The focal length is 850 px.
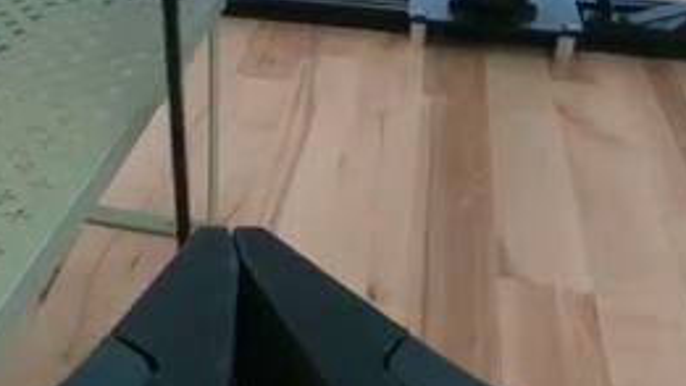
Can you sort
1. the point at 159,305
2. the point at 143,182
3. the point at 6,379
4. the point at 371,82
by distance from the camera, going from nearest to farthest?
the point at 159,305, the point at 6,379, the point at 143,182, the point at 371,82

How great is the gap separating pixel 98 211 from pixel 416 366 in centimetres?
41.3

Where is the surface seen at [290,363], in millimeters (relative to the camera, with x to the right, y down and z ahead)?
(-5, 15, 77)

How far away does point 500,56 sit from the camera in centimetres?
68.5

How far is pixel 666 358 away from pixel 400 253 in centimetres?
12.6

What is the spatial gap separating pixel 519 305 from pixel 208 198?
167 mm

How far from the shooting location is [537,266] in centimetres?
46.7

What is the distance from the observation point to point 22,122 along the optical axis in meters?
0.271

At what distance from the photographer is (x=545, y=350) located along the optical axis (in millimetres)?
415

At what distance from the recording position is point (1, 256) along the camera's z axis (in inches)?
8.44

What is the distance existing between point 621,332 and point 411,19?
0.342 meters

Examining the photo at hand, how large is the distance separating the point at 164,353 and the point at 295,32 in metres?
0.643

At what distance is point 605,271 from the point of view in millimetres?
469

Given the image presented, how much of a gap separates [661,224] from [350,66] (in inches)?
9.44

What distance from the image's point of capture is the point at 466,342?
1.355 ft

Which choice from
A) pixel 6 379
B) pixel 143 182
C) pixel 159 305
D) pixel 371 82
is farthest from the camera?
pixel 371 82

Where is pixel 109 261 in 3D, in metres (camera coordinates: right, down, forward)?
(-0.121, 0.036, 0.430)

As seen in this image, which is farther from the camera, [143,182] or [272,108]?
[272,108]

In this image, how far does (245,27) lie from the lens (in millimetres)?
696

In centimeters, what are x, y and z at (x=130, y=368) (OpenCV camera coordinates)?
(-1.7, 1.4, 6.8)

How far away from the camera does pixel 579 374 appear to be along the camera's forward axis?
404 mm

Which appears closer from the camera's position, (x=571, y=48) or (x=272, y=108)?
(x=272, y=108)

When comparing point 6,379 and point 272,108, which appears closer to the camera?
point 6,379
